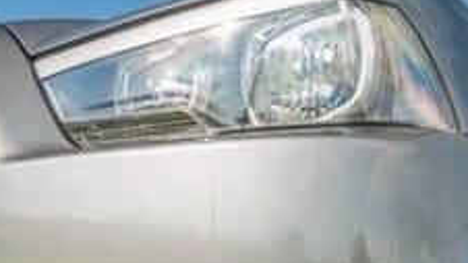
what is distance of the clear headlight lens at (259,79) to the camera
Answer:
6.1 feet
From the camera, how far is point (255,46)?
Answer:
6.1 feet
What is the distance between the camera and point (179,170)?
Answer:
5.9 feet
